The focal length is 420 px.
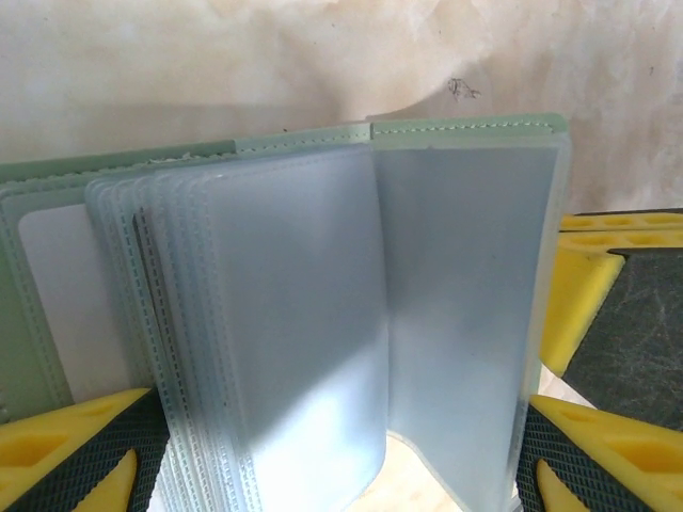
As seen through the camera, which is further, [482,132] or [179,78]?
[482,132]

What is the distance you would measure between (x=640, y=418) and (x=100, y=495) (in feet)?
0.402

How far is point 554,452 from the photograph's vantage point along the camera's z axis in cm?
7.6

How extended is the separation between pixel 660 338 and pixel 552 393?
145mm

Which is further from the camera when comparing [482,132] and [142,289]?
[482,132]

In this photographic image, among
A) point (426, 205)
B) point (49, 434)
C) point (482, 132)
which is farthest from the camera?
point (482, 132)

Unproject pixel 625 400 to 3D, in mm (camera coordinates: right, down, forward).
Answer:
(74, 36, 105)

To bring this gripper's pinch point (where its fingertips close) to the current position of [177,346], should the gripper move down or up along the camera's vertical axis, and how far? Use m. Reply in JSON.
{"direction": "up", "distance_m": 0.017}

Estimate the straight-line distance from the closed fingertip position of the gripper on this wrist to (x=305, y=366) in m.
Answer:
0.013

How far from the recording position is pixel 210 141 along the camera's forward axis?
0.312 ft

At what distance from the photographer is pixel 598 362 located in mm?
105

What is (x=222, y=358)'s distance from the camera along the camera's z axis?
8.5 cm

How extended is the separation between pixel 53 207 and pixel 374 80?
0.085m

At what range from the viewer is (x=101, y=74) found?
80 millimetres

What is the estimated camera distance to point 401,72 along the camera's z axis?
12.2 centimetres

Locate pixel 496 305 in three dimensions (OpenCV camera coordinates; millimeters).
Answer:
(34, 9, 87)

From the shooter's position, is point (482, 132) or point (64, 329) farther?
point (482, 132)

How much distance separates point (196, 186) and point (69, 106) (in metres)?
0.030

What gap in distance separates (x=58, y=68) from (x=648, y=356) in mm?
142

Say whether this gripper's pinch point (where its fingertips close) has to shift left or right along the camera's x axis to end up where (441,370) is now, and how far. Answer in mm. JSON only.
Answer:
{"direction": "right", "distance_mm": 26}

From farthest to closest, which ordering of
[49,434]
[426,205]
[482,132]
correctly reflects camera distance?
[482,132] > [426,205] > [49,434]

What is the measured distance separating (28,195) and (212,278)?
0.037 metres

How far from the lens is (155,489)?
0.318 ft

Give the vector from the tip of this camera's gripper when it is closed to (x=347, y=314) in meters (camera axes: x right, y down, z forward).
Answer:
(0.002, -0.020, 0.013)

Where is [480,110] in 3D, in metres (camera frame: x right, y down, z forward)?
(0.051, -0.052, 0.146)

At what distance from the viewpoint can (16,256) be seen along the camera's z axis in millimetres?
78

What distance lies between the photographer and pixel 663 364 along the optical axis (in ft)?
0.327
